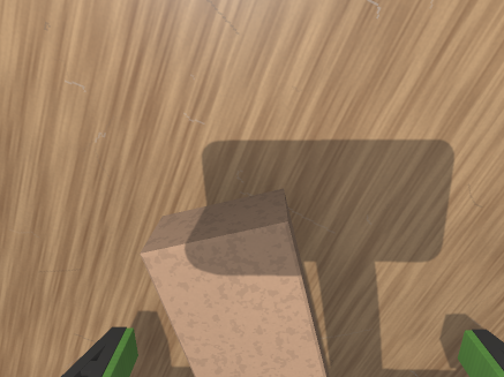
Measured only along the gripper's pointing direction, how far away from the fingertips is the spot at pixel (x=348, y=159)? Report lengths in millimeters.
About 14 mm.
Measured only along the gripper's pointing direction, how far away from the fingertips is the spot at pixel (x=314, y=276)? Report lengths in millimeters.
About 15 mm.
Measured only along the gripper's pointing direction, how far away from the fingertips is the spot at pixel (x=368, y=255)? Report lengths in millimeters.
About 14 mm.
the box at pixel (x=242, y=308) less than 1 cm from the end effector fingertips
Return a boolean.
False
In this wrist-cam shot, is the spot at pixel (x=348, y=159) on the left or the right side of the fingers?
Right.
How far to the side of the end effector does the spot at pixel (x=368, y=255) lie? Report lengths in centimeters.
2.2 cm to the right.
